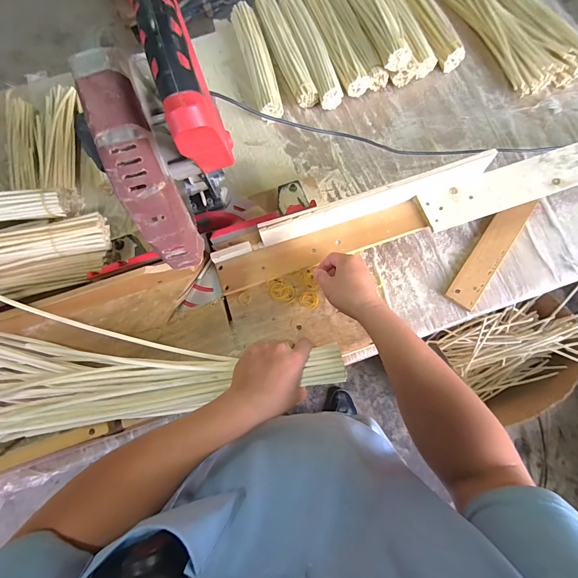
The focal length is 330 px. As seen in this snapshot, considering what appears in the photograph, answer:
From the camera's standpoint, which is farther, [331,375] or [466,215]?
[466,215]

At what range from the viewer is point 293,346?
47.2cm

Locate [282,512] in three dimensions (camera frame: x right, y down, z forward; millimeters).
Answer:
(-6, 194, 289)

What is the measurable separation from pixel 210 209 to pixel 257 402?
1.316 ft

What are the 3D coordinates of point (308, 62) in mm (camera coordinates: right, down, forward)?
(50, -578, 827)

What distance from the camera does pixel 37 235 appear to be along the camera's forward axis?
609 millimetres

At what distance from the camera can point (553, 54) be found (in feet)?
2.43

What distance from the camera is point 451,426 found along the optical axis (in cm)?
35.6

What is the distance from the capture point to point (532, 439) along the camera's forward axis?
4.118 ft

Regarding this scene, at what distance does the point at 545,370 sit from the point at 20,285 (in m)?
1.39

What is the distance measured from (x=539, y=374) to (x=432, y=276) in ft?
2.16

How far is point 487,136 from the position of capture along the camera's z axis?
2.555 ft

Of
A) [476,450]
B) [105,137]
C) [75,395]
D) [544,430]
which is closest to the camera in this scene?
[105,137]

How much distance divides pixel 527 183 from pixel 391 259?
27.9cm

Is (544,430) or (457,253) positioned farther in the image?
(544,430)

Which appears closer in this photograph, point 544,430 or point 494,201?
point 494,201

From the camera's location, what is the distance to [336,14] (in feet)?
2.80

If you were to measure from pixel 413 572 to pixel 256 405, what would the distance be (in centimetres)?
21.8

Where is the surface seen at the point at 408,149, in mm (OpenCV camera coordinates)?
(293, -343, 792)

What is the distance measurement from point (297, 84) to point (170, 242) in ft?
2.16

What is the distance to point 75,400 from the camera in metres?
0.45

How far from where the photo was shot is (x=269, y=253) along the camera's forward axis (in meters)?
0.59

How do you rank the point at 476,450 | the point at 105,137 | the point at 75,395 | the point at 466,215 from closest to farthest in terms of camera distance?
the point at 105,137, the point at 476,450, the point at 75,395, the point at 466,215
